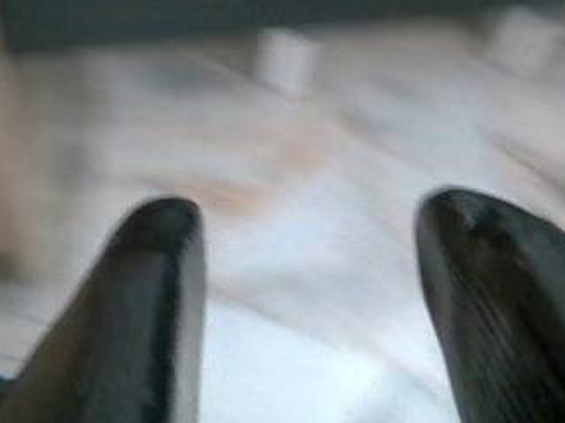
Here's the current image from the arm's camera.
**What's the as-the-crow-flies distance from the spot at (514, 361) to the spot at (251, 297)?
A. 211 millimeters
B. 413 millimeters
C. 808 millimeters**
C. 808 millimeters

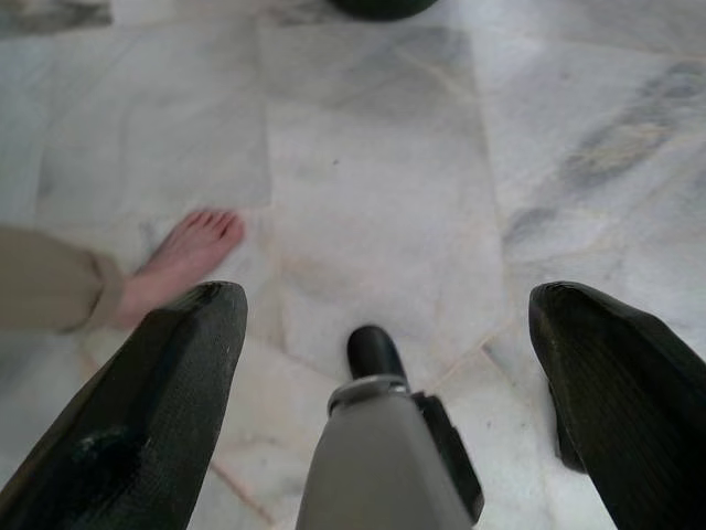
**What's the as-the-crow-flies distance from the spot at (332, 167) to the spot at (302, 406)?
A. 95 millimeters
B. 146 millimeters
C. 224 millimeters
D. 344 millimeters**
D. 344 millimeters

